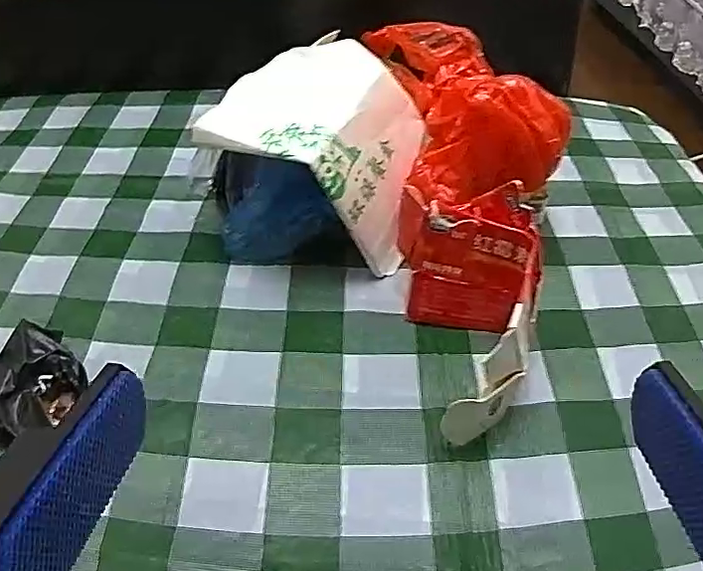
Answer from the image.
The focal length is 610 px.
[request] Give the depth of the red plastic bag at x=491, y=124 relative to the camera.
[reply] ~269 millimetres
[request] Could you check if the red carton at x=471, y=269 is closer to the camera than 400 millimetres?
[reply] Yep
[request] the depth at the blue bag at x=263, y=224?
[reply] ~307 millimetres
